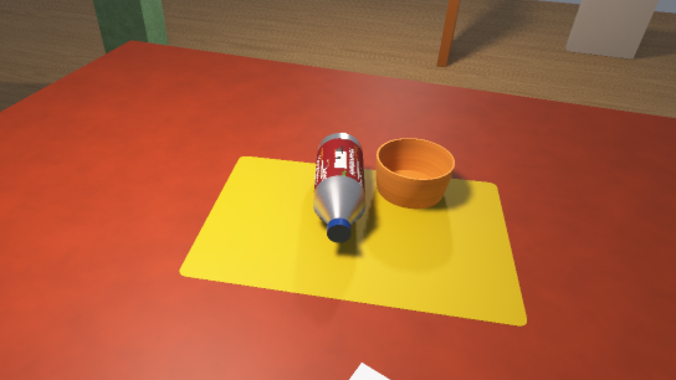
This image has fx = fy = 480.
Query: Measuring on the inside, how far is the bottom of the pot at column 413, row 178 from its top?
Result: 5.3 centimeters.
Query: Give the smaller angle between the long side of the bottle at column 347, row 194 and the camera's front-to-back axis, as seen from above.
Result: 2 deg.
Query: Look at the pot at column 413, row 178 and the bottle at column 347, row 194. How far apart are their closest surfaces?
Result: 1.8 centimeters.
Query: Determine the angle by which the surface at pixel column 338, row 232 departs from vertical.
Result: 0 deg.
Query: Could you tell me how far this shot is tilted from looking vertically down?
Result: 54 deg.
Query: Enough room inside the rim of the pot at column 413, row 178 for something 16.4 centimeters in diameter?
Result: No.
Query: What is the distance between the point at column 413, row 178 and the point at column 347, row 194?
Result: 10.3 centimeters.
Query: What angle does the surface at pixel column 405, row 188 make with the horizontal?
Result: 86 deg.
